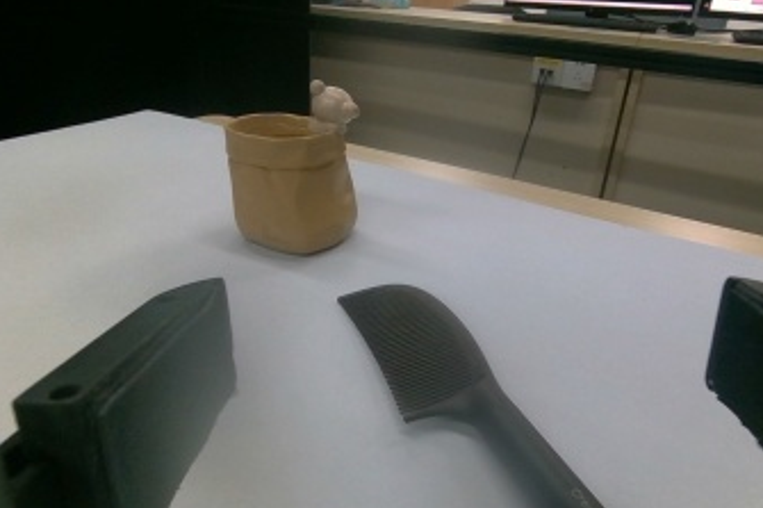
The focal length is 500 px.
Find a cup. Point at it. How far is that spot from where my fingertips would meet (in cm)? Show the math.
Where the fingertips would meet: pixel (464, 290), depth ≈ 11.2 cm
Cup: pixel (288, 185), depth ≈ 30.5 cm
Forward = object depth − fingertip depth = 30.5 − 11.2 = 19.3 cm
Right of the fingertips ≈ -9.3 cm
Down from the fingertips ≈ -5.3 cm
Straight-line distance = √(forward² + right² + down²) = √(19.3² + (-9.3)² + (-5.3)²) = 22.1 cm
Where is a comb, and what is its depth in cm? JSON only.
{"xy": [433, 354], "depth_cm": 23.9}
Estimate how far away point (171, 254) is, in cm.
32.4
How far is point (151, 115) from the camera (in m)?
0.608
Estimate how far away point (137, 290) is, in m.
0.285
